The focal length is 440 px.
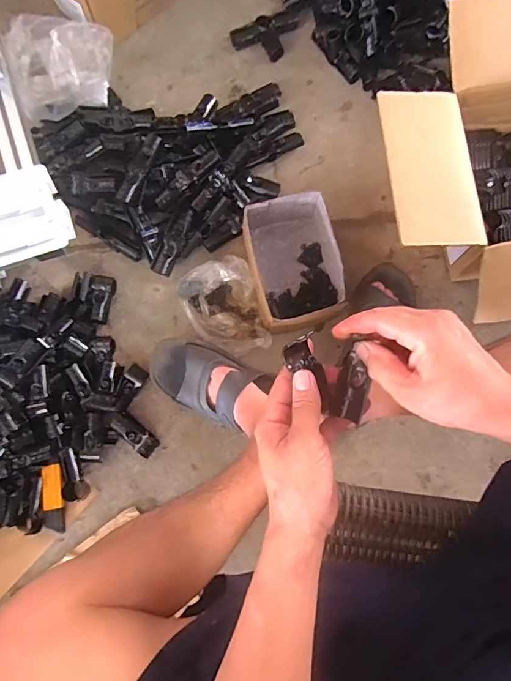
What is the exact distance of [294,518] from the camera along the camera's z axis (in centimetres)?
34.0

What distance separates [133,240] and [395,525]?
2.027 feet

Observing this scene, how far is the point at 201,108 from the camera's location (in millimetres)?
807

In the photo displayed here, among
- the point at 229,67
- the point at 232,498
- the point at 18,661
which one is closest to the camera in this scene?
the point at 18,661

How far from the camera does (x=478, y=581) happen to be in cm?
52.0

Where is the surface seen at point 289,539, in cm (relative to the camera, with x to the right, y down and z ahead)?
(2.7, 15.5, 33.9)

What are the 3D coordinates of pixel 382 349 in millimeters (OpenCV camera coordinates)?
(109, 7, 374)

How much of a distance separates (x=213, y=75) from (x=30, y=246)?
0.543m

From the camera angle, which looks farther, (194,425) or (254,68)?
(254,68)

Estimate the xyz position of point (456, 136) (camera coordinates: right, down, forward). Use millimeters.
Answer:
(312, -316, 680)

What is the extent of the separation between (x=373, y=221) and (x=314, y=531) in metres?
0.609

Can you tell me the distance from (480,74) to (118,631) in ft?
3.035

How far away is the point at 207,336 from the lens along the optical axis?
0.746 metres

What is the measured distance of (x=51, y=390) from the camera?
687 mm

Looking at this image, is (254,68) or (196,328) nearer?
(196,328)

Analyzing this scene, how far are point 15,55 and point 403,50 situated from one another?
0.732 metres

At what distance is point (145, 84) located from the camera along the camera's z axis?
2.888ft

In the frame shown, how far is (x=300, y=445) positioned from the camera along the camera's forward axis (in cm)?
34.8

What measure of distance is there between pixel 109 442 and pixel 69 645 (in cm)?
35.8

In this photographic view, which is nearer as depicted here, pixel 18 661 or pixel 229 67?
pixel 18 661

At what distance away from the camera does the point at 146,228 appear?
77.3cm

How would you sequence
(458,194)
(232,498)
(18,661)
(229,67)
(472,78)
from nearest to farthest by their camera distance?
(18,661)
(232,498)
(458,194)
(472,78)
(229,67)

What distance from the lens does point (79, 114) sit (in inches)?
32.01
